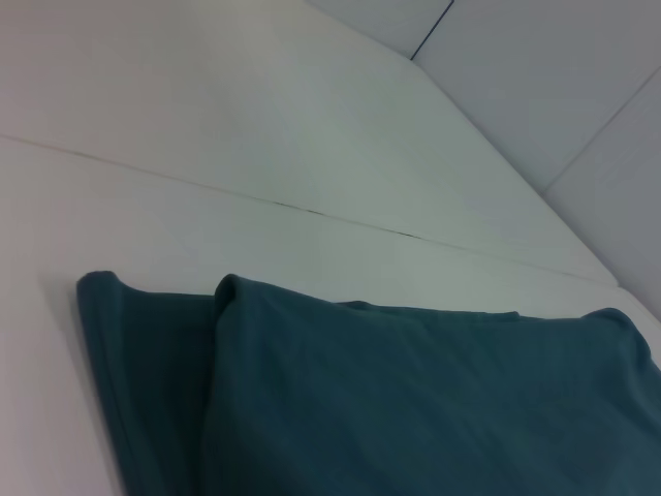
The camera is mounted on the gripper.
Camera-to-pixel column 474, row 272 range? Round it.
The range from the camera to pixel column 474, row 272 is 0.57m.

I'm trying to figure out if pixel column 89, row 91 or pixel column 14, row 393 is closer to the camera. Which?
Of pixel column 14, row 393 and pixel column 89, row 91, the one nearer the lens is pixel column 14, row 393.

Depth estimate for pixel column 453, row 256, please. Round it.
The depth at pixel column 453, row 256 is 0.57m.

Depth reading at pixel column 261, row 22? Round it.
Along the camera's viewing axis, pixel column 261, row 22 is 0.78m out.

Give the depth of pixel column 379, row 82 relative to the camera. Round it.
Pixel column 379, row 82 lies at roughly 0.91m from the camera.

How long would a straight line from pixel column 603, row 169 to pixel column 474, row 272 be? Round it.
The segment joining pixel column 603, row 169 and pixel column 474, row 272 has a length of 0.44m.

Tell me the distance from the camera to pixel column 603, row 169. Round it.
The estimated depth of pixel column 603, row 169 from the camera is 0.90m.

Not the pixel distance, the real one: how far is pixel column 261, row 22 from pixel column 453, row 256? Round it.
The Euclidean distance from pixel column 261, row 22 to pixel column 453, row 256 measures 0.41m.

